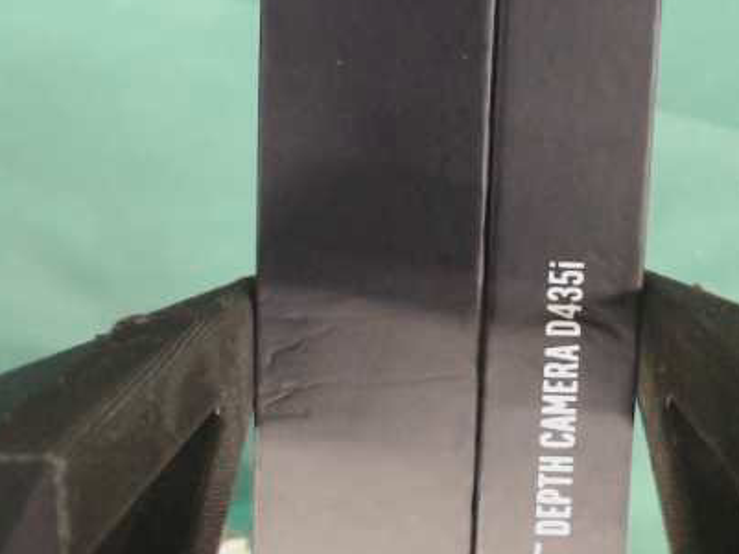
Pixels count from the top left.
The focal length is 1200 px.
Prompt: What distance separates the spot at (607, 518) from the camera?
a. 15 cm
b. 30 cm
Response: a

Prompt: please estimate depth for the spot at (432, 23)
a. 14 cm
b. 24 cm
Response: a

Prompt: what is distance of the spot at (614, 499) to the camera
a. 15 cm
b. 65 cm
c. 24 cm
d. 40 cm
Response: a

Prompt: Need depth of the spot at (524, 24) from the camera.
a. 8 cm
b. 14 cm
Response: b

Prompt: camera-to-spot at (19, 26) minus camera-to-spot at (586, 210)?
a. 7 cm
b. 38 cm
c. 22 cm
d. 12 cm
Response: b

